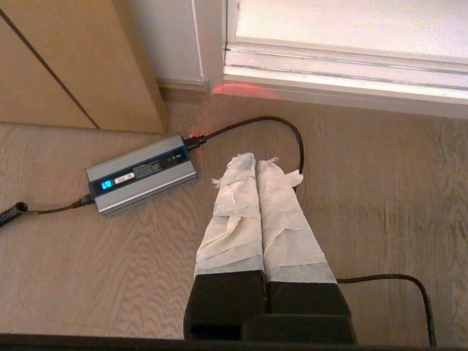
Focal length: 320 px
[request] Looking at the grey charger box, how wide is it? In cm, please. Just the number.
[reply] 11.4
[request] The grey charger box length? In cm, please. Just the number.
[reply] 22.5
[request] At what distance from the camera does the grey charger box appear? In cm, please. Just the number.
[reply] 71.0
